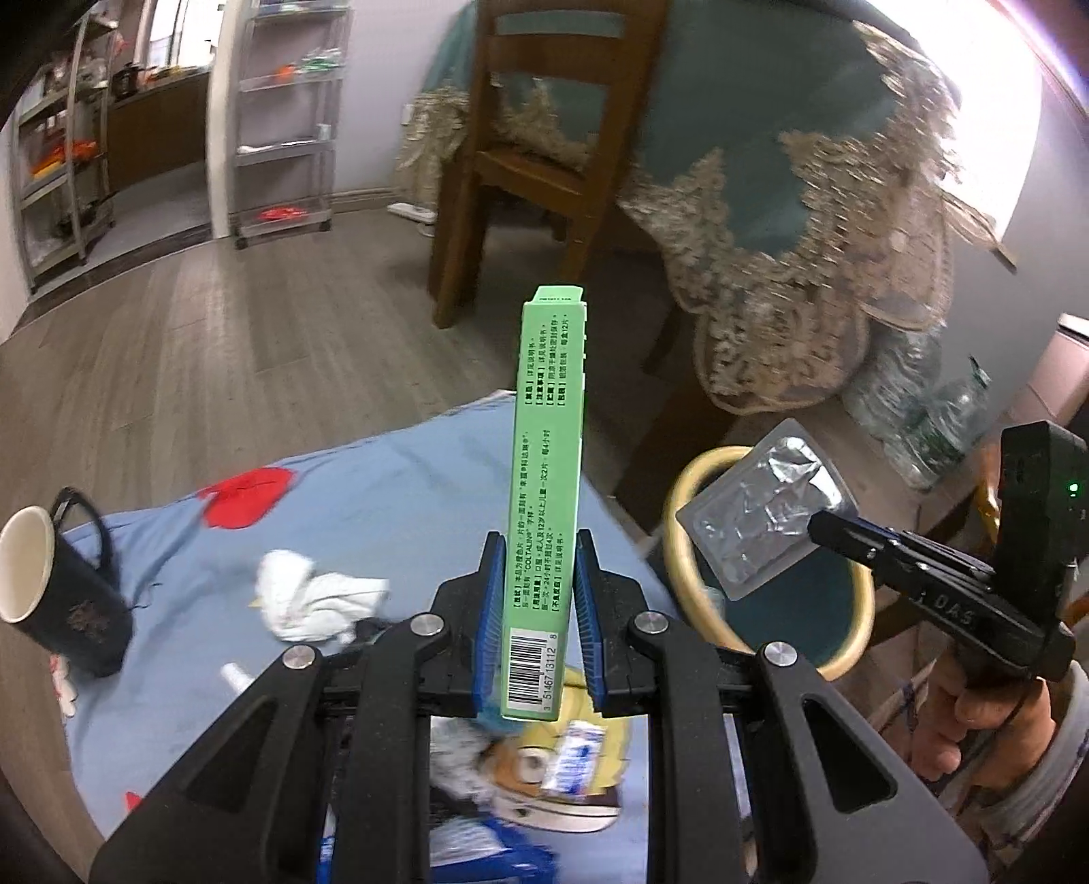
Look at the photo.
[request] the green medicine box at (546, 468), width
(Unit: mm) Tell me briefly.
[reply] The estimated width of the green medicine box at (546, 468) is 16 millimetres.
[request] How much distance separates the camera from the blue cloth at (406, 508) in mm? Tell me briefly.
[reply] The depth of the blue cloth at (406, 508) is 316 millimetres.
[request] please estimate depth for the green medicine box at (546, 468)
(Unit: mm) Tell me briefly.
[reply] In camera coordinates, the green medicine box at (546, 468) has a depth of 103 millimetres.
